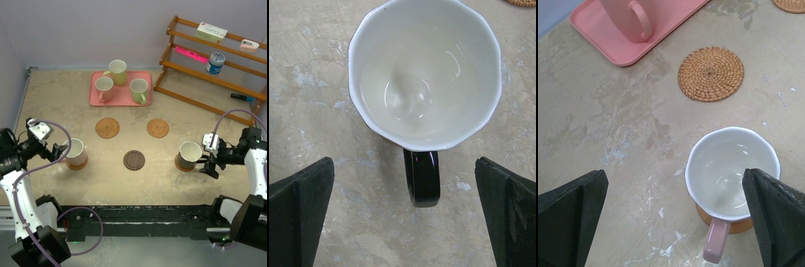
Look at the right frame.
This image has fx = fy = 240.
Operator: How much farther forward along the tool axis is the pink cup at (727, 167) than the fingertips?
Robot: 62mm
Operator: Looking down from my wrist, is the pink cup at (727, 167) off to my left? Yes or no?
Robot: no
